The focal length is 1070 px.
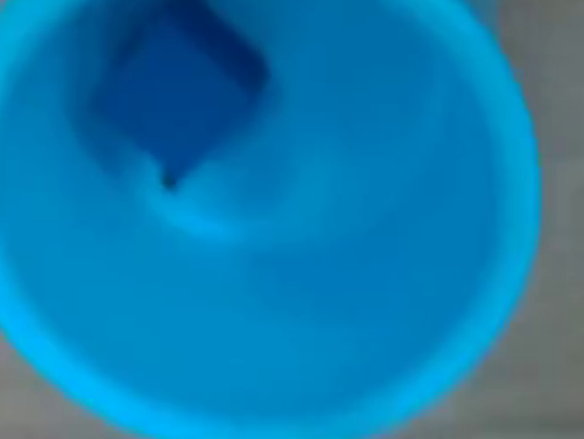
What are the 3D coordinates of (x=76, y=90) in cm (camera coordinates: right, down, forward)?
(-4.5, -2.7, 22.5)

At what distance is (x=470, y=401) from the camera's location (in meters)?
0.286

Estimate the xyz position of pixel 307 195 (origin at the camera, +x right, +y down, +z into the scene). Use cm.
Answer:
(0.4, -0.6, 25.5)

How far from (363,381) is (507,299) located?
3.4 centimetres

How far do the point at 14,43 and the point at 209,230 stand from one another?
0.097m

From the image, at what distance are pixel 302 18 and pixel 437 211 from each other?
5.3 centimetres

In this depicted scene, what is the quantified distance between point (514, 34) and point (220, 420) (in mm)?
109

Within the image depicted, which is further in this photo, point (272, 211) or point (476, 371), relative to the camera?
point (476, 371)

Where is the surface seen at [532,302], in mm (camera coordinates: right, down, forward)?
(61, 21, 272)

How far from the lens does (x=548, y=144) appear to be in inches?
9.94

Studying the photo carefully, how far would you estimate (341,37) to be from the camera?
0.235m

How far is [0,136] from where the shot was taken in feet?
0.598

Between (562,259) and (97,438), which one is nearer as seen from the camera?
(562,259)

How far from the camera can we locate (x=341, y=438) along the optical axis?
200 millimetres

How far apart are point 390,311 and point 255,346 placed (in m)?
0.030

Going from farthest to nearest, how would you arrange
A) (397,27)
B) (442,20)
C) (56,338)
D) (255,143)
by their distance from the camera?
(255,143)
(397,27)
(56,338)
(442,20)

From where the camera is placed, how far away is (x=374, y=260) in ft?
0.771

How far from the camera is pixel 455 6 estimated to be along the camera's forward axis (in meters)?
0.163

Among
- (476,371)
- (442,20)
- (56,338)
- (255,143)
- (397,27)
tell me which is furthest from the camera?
(476,371)

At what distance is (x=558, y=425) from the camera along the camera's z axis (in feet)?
0.947

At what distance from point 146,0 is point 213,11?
16mm

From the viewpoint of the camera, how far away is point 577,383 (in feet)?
0.926

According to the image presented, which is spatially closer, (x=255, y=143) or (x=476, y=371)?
(x=255, y=143)
